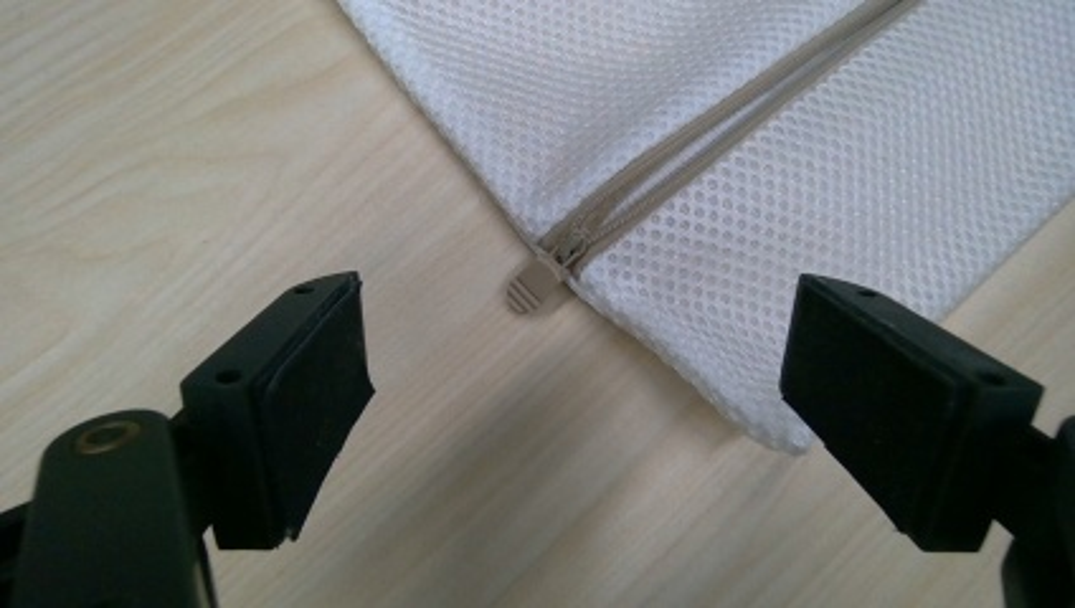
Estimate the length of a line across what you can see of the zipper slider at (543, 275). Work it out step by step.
Actual span ≈ 3.0 cm
Edge pixels: (511, 308), (586, 233)
Apparent span = √((586 - 511)² + (308 - 233)²) = 106 px
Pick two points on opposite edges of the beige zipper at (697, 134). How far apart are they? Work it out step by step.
Actual span ≈ 1.4 cm
Edge pixels: (687, 122), (716, 157)
Apparent span = √((716 - 687)² + (157 - 122)²) = 45 px
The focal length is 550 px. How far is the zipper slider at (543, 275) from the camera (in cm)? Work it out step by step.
Distance = focal length × actual span / apparent span = 550 × 3.0 / 106 = 15.6 cm
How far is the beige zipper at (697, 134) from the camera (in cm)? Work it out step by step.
Distance = focal length × actual span / apparent span = 550 × 1.4 / 45 = 17.1 cm
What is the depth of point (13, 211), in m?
0.148
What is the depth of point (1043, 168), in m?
0.174
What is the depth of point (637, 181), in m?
0.160
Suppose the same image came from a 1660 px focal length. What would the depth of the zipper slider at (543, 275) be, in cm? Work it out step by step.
Distance = focal length × actual span / apparent span = 1660 × 3.0 / 106 = 47.0 cm
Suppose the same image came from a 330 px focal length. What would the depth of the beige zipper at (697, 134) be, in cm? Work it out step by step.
Distance = focal length × actual span / apparent span = 330 × 1.4 / 45 = 10.3 cm
